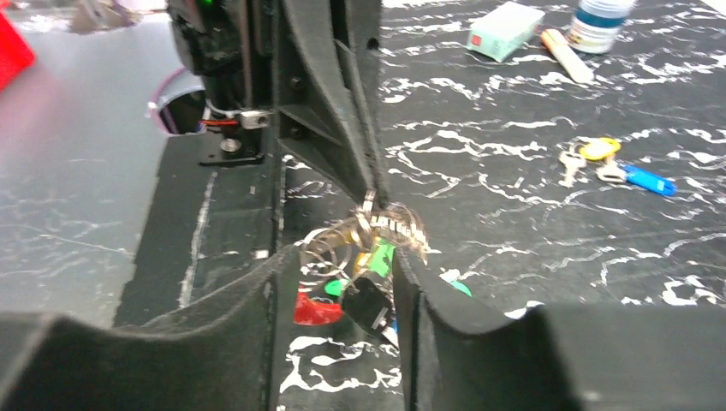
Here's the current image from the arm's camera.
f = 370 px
Query: The spot at pixel x=698, y=86 is how far from the camera?
1: 73.2 centimetres
2: 47.4 centimetres
Result: 2
Query: The spot at pixel x=290, y=272 is how far from the camera?
1: 6.8 centimetres
2: 13.7 centimetres
Result: 2
Query: The spot at pixel x=521, y=169 is how far from the camera?
1: 38.5 centimetres
2: 17.5 centimetres
3: 3.6 centimetres
4: 8.0 centimetres
Result: 1
Query: The spot at pixel x=192, y=72 is how far from the camera?
1: 25.8 centimetres
2: 37.0 centimetres
3: 18.1 centimetres
4: 12.6 centimetres
Result: 2
